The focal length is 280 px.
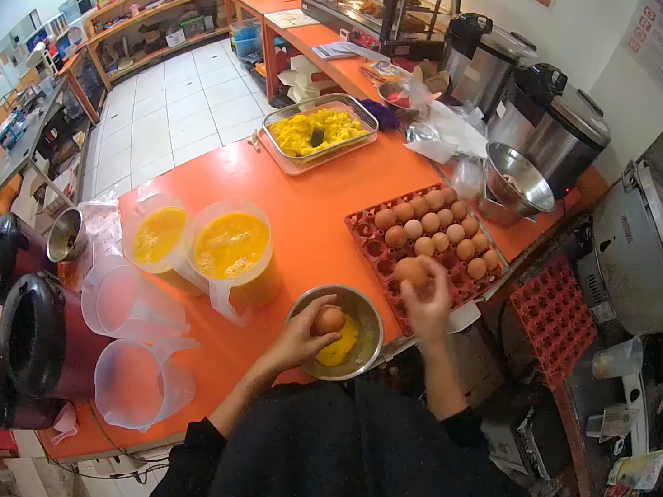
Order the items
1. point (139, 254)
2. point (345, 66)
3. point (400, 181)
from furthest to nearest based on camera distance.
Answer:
1. point (345, 66)
2. point (400, 181)
3. point (139, 254)

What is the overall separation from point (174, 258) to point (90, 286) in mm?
209

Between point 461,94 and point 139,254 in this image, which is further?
point 461,94

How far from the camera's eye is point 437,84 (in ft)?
2.630

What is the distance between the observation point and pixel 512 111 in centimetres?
62.7

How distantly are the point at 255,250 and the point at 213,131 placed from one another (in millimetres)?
1951

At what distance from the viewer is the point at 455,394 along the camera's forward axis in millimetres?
377

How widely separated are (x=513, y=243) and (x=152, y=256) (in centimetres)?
87.3

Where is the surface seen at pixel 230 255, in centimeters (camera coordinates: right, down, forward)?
(-15.2, 1.1, 39.7)

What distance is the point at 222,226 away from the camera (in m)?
0.416

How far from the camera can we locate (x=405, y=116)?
792 mm

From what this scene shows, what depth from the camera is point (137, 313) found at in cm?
32.7

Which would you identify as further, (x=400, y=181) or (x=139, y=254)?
(x=400, y=181)

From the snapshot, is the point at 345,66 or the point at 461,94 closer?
the point at 461,94

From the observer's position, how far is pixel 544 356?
514 millimetres

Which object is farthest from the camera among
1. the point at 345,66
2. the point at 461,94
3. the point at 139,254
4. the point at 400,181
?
the point at 345,66

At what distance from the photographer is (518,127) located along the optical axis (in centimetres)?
62.7

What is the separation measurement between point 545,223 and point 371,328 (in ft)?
2.336

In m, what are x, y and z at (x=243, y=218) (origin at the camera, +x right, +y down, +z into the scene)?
(-0.140, -0.048, 0.427)

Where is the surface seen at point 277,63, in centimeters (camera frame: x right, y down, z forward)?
(-40.1, -139.6, 172.2)

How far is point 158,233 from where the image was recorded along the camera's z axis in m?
0.398

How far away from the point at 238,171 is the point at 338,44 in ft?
3.144

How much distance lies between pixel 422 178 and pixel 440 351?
1.522ft
